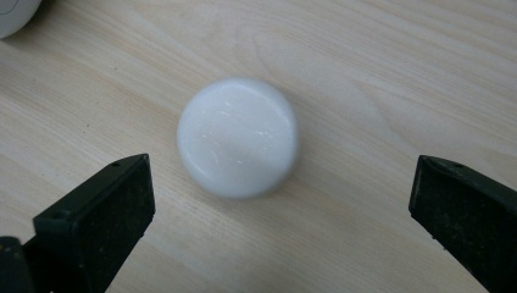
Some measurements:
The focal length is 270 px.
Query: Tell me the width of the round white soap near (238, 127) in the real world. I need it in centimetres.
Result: approx. 6.2cm
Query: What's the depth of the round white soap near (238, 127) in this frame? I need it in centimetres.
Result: approx. 13.7cm
